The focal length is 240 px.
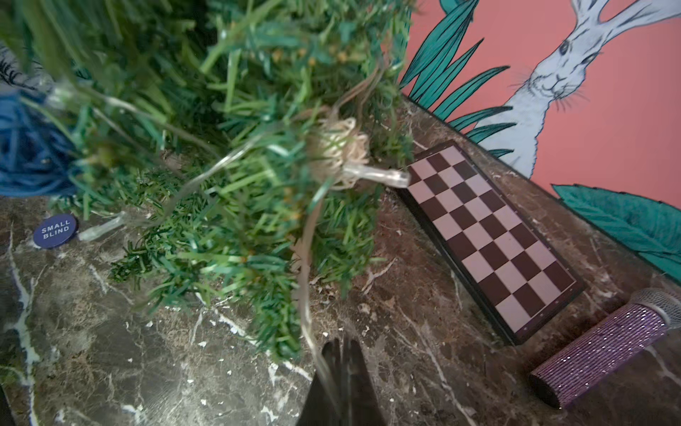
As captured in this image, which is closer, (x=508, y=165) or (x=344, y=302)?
(x=344, y=302)

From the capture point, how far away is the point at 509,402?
28.1 centimetres

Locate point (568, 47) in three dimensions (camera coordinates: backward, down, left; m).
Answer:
(-0.343, -0.230, -0.333)

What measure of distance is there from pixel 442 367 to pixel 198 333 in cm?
29.9

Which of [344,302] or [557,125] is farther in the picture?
[557,125]

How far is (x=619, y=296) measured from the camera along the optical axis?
13.96 inches

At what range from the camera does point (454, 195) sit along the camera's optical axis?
37.6cm

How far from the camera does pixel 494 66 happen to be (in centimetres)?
41.4

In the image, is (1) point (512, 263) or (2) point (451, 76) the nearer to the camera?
(1) point (512, 263)

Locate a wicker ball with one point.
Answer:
(339, 151)

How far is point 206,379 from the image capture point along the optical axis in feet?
0.878

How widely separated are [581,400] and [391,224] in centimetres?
30.3

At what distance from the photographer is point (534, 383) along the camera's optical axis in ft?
0.928

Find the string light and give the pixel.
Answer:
(305, 258)

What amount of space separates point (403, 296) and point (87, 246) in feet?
1.425

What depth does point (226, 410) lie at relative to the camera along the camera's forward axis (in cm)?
25.7

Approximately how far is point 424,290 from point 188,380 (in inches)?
12.05

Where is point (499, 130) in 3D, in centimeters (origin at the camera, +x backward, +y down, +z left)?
(-46.6, -16.2, -31.7)

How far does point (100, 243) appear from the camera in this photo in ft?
1.067
